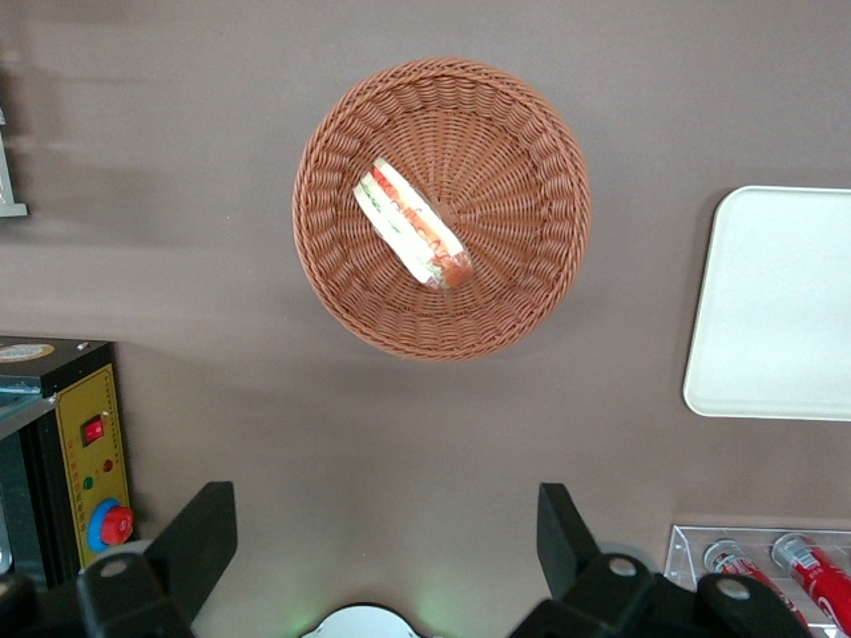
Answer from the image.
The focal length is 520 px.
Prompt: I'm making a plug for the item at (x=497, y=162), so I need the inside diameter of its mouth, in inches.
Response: 10.7 inches

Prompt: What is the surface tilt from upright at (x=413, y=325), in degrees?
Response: 38 deg

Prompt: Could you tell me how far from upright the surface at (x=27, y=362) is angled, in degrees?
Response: 1 deg

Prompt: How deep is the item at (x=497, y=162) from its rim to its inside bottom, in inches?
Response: 1.7 inches

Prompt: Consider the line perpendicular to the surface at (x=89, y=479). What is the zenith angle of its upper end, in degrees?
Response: 89 deg

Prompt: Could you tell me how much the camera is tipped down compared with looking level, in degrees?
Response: 75 deg

